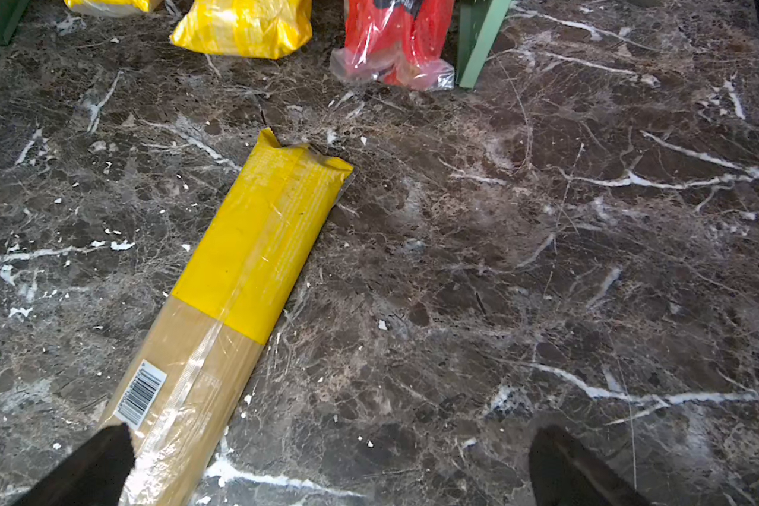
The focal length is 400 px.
How far from the camera would you say the loose pack at pixel column 251, row 246 is? (in centimetres)
Answer: Around 31.5 centimetres.
Give me the side offset to the loose pack at pixel column 251, row 246, measured from the fingertips. (in centimetres)
Answer: 5.7 centimetres left, roughly.
